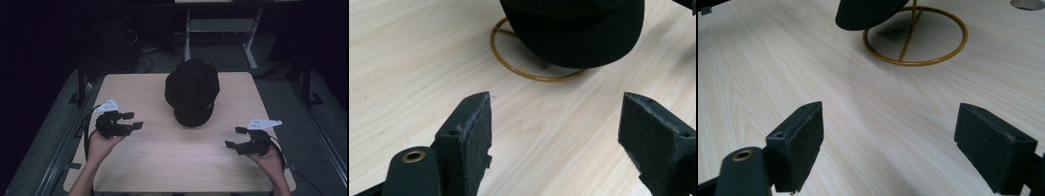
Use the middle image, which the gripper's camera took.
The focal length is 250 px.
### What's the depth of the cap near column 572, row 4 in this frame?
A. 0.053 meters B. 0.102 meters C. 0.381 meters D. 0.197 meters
D. 0.197 meters

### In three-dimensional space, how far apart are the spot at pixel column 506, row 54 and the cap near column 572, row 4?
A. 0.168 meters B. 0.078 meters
A. 0.168 meters

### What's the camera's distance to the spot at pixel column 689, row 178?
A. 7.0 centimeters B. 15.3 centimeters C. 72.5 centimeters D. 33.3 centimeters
A. 7.0 centimeters

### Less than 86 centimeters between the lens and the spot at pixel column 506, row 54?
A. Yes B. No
A. Yes

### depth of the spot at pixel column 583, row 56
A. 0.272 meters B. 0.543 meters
A. 0.272 meters

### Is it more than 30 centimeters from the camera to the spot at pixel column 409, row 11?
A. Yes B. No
A. Yes

